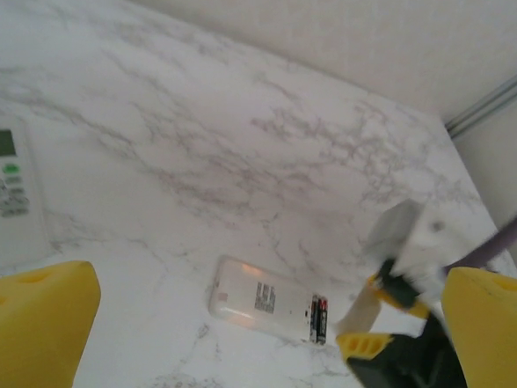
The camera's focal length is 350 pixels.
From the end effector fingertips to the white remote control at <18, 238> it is 9.8 in.
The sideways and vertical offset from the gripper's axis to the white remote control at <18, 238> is 7.5 in to the left and 3.7 in down.
